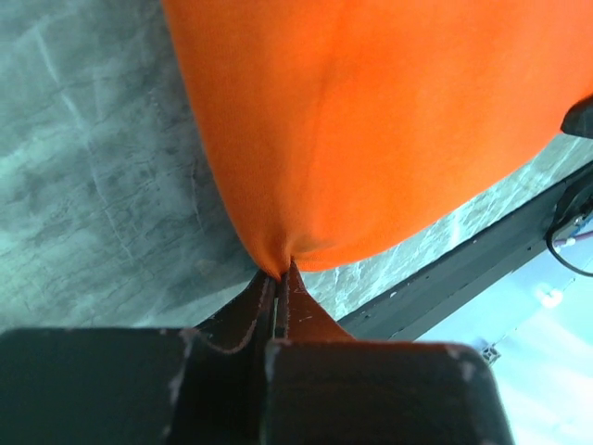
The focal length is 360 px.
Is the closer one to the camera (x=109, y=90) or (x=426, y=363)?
(x=426, y=363)

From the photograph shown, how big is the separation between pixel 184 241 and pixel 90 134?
45 millimetres

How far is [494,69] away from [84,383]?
16.8cm

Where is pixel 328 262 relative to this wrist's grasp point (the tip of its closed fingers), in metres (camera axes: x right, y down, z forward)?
(0.021, 0.000, 0.017)

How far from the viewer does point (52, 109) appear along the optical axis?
0.075 meters

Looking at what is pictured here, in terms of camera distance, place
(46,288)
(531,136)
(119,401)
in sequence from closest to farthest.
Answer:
1. (119,401)
2. (46,288)
3. (531,136)

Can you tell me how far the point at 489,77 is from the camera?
0.478ft

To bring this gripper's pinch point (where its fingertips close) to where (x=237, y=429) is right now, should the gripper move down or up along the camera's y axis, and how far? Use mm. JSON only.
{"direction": "down", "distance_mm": 18}

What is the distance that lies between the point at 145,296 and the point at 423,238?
159 mm

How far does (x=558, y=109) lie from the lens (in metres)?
0.197

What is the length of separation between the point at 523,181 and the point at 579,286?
2.655 ft

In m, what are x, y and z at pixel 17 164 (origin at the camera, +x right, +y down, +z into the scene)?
(-0.061, -0.013, 0.078)

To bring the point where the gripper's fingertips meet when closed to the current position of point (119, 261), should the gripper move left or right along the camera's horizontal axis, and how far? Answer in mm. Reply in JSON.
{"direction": "left", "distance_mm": 47}

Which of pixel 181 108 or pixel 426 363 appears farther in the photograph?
pixel 181 108

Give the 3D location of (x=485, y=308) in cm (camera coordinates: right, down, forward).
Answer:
(23.0, 10.1, 43.7)

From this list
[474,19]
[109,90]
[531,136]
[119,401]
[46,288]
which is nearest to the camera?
[119,401]

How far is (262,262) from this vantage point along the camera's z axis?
0.131m

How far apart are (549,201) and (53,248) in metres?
0.357

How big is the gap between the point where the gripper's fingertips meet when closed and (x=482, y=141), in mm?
114

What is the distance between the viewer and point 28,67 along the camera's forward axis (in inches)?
2.72

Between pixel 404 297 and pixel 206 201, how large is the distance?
19.0cm

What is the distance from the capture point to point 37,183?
0.083 meters

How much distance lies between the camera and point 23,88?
2.78 inches

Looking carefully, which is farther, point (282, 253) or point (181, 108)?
point (282, 253)

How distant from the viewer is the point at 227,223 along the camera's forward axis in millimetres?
124

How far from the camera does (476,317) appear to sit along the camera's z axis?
442mm

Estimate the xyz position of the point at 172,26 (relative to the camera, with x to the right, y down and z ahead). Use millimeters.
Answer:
(-26, -42, 77)
